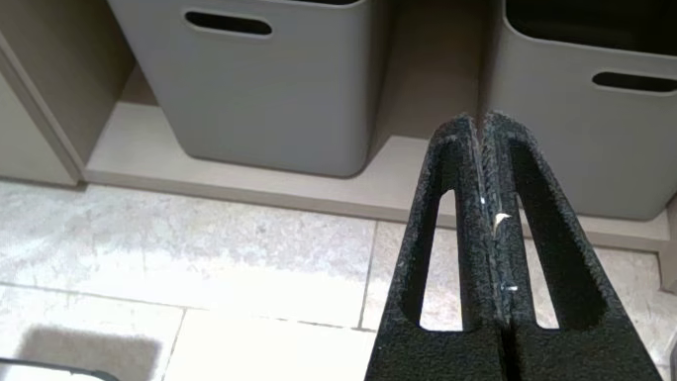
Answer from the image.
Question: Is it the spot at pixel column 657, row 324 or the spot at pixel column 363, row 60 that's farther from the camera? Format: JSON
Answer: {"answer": "spot at pixel column 657, row 324"}

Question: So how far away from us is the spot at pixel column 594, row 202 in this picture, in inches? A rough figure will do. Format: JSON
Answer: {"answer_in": 29}

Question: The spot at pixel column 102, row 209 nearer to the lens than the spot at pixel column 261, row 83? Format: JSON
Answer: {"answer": false}

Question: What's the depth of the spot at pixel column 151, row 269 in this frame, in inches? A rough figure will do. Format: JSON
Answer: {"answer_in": 32}

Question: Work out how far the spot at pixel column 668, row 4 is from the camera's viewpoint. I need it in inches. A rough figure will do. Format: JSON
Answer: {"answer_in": 29}

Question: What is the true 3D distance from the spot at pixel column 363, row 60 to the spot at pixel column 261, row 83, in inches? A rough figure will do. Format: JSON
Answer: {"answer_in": 4}

